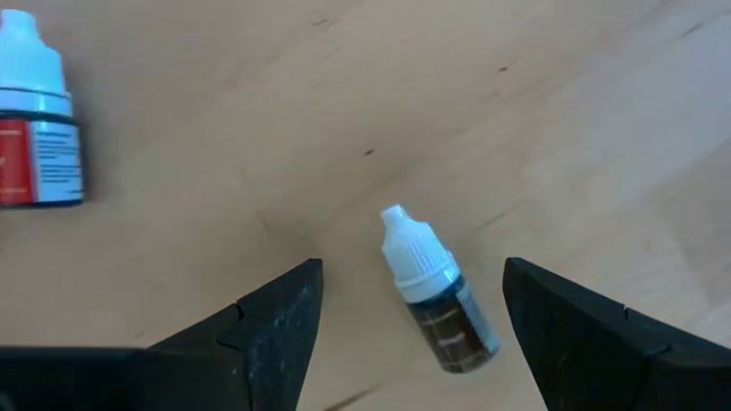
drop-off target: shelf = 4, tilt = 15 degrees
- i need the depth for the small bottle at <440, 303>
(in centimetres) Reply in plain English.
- The depth of the small bottle at <440, 303> is 11 cm.
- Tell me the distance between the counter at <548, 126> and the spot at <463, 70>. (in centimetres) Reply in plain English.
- The distance from the counter at <548, 126> to the spot at <463, 70> is 4 cm.
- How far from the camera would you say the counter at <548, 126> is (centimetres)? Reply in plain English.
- By my estimate, the counter at <548, 126> is 13 cm from the camera.
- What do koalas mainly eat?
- Koalas mainly eat eucalyptus leaves.
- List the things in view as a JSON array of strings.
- ["dropper bottle with a dark brown label", "dropper bottle with a red and white label", "black gripper fingers", "wooden surface"]
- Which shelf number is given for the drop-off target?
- Shelf 4
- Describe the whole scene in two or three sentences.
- Two small dropper bottles with pale caps are on a light wooden surface. One lies between two black gripper fingers, and the other, with a red and white label, is partly cut off at the left edge.
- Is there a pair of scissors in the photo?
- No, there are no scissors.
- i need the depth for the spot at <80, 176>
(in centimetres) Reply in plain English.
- The spot at <80, 176> lies at roughly 11 cm from the camera.
